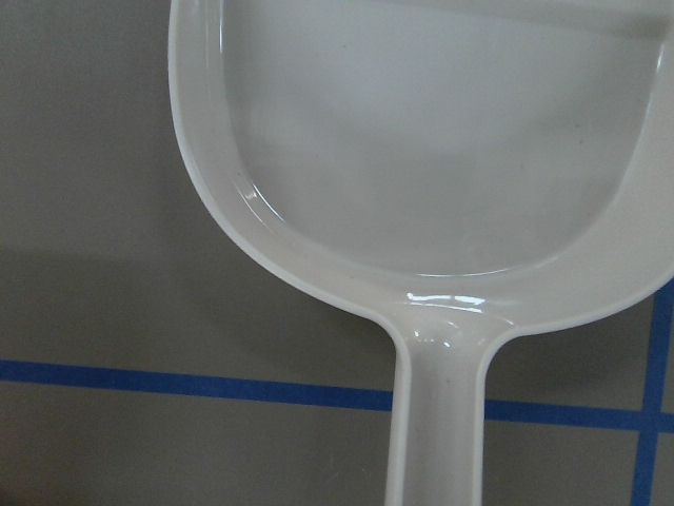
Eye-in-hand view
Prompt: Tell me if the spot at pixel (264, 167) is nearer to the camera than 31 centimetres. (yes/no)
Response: Yes

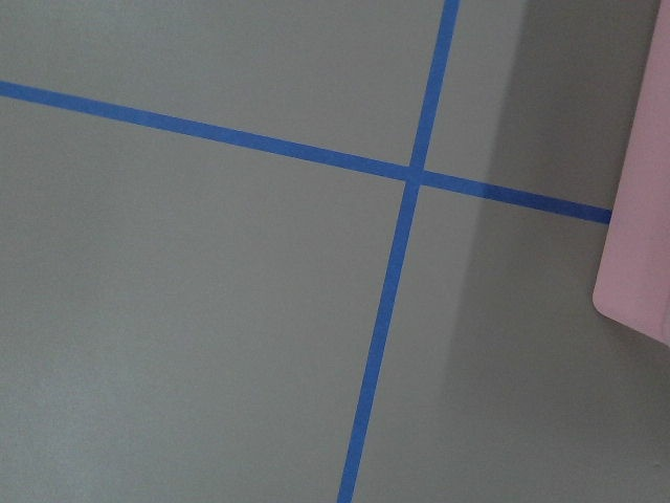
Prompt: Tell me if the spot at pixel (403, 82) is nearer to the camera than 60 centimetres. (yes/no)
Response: Yes

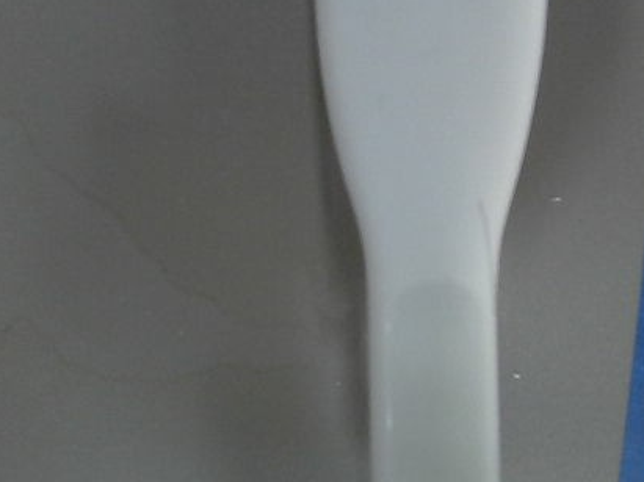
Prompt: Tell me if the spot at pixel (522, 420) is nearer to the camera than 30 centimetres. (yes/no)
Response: Yes

